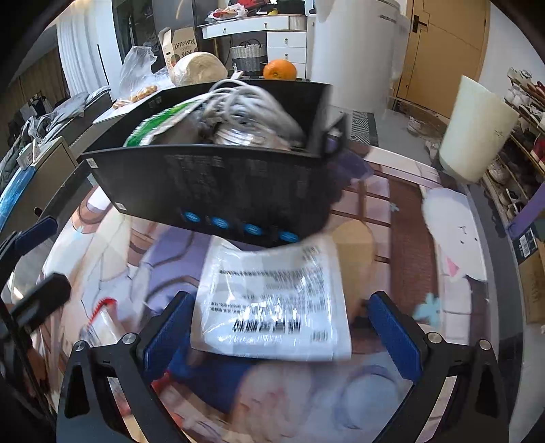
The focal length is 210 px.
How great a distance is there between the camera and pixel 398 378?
8.7cm

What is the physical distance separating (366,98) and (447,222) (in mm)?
237

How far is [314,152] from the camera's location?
0.07 metres

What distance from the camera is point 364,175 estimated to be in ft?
0.59

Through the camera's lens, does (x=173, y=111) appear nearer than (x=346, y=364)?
No

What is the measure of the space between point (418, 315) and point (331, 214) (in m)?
0.10

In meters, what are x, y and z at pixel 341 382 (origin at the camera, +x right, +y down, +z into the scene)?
(0.032, 0.079, 0.090)

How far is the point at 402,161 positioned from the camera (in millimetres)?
197

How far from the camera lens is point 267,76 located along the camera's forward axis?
12.09 inches

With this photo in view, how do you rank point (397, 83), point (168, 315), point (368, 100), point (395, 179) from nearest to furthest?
point (168, 315) → point (395, 179) → point (368, 100) → point (397, 83)

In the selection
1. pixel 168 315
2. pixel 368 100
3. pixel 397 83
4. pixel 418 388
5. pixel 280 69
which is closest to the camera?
pixel 418 388

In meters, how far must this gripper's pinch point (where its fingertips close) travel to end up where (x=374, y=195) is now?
0.11

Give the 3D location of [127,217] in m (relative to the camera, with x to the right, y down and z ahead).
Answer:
(-0.142, -0.017, 0.152)

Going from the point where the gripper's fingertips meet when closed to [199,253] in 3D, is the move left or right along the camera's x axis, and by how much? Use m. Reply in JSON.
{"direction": "left", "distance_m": 0.057}

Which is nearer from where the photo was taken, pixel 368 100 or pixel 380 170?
pixel 380 170

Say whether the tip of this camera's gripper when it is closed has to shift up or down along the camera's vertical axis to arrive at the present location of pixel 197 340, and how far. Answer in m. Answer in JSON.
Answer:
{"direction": "down", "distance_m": 0.020}

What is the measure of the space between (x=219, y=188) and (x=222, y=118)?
7.3 cm

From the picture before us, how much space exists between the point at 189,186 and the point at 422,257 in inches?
6.40

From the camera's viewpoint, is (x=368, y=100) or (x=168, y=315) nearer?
(x=168, y=315)

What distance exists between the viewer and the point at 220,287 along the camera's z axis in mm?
111

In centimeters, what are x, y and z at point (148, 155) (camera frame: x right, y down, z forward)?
(-7.0, -4.2, 8.7)

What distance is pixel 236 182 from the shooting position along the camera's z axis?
3.53 inches

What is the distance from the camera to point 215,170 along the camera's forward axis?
86 mm

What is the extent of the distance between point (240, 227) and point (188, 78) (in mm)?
408

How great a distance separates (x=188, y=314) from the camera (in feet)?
0.33

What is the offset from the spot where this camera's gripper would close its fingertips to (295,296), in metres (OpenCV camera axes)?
(0.005, -0.007, -0.030)

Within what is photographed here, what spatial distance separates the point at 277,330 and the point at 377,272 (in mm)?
76
